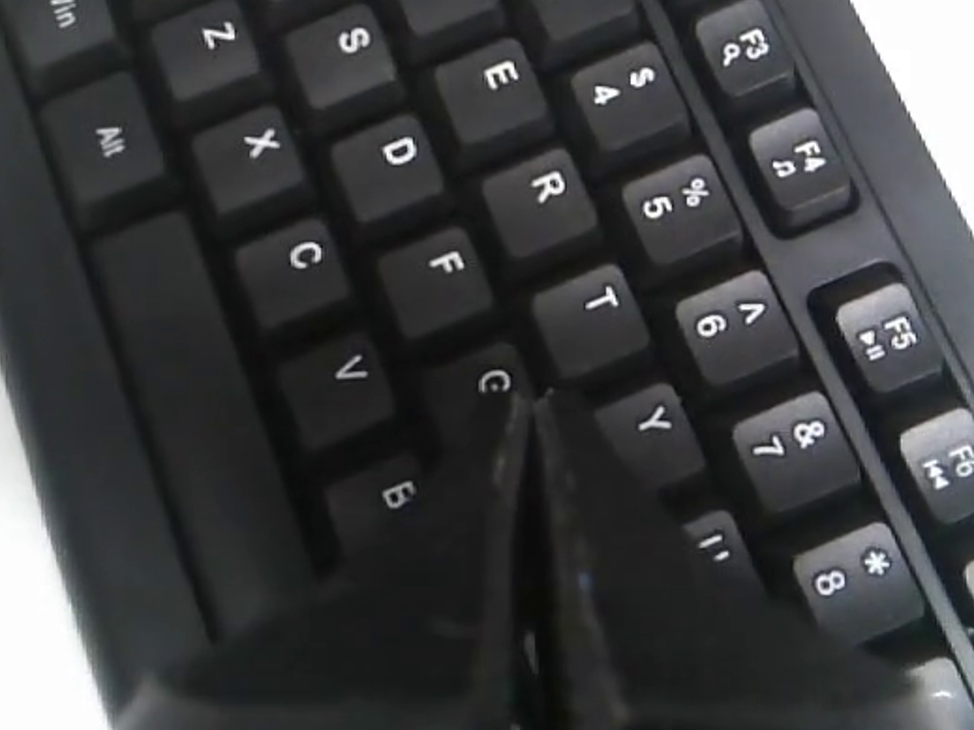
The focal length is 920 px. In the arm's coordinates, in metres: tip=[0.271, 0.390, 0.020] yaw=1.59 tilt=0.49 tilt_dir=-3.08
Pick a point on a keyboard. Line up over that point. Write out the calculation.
Keyboard: pixel (346, 137)
Where the gripper would land: (529, 496)
Gap right in the image ≈ -0.029 m
Gap up in the image ≈ 0.053 m
Image right, in the arm's axes = (cos(yaw), sin(yaw)) = (cos(1.59), sin(1.59)) = (-0.019, 1.000)
Image up, in the arm's axes = (-sin(yaw), cos(yaw)) = (-1.000, -0.019)
Move = gap right × image right + gap up × image up = -0.029 × (-0.019, 1.000) + 0.053 × (-1.000, -0.019) = (-0.052, -0.030) m
Goal = tip + move = (0.271, 0.390) + (-0.052, -0.030) = (0.219, 0.360) m
Distance to move = √((-0.052)² + (-0.030)²) = 0.060 m
Lined up before the move (within 0.02 m)? 0.060 ≥ 0.02, so no
